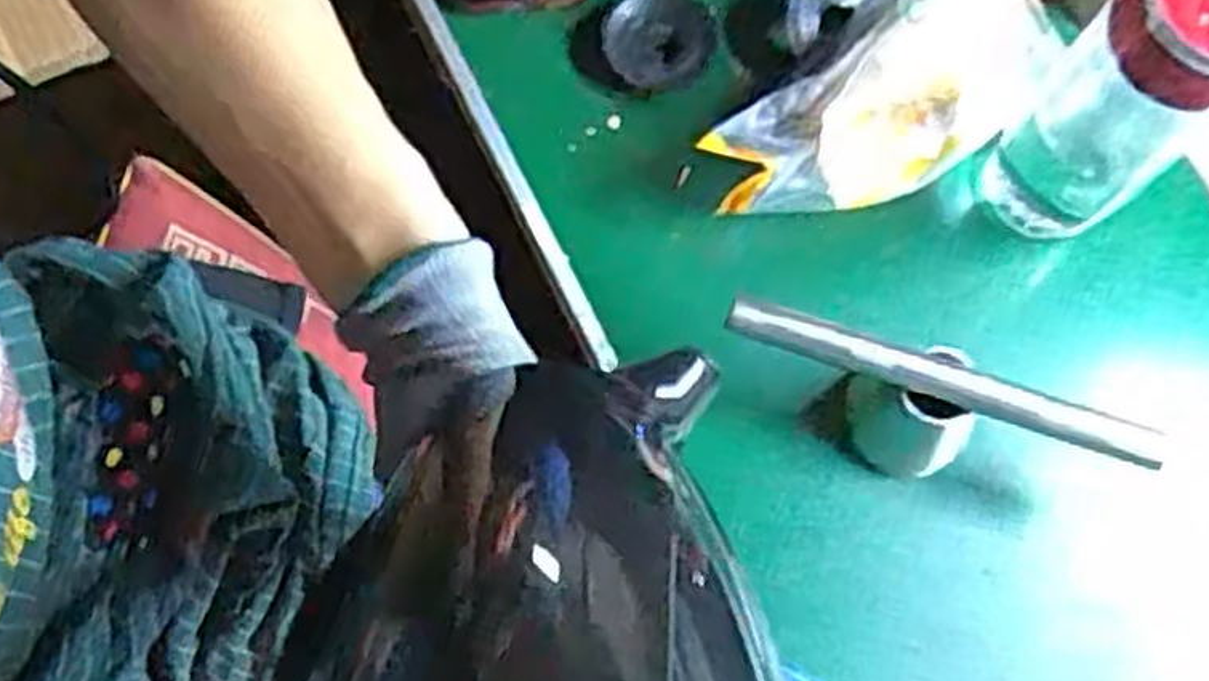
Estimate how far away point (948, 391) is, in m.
0.54
